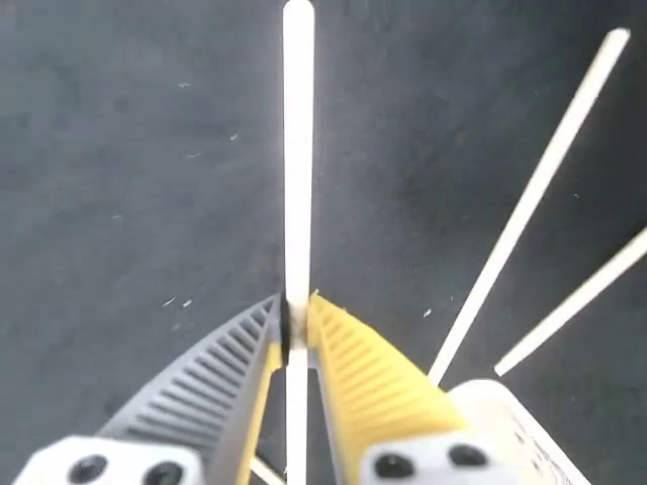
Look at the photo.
Distance from camera to the spot at pixel (x=602, y=313): does it exceed 14 centimeters?
a. No
b. Yes
b

How far does the camera sit from the spot at pixel (x=45, y=150)?
a. 19 centimeters
b. 74 centimeters
c. 37 centimeters
a

how far apart the spot at pixel (x=624, y=158) and the spot at pixel (x=45, y=150)
a. 24 centimeters
b. 36 centimeters
a

What's the depth to the spot at pixel (x=454, y=158)?
a. 19 centimeters
b. 9 centimeters
a

Depth estimate for the spot at pixel (x=505, y=192), please.
a. 20 centimeters
b. 12 centimeters
a

For this image, determine the depth of the spot at pixel (x=624, y=158).
a. 19 centimeters
b. 11 centimeters
a

How much is the distance from the spot at pixel (x=622, y=84) to the spot at pixel (x=454, y=158)?
a. 14 centimeters
b. 58 centimeters
c. 7 centimeters
d. 28 centimeters
c

From this vantage point, how far off is the spot at pixel (x=317, y=79)?
a. 28 centimeters
b. 45 centimeters
c. 18 centimeters
d. 11 centimeters
c

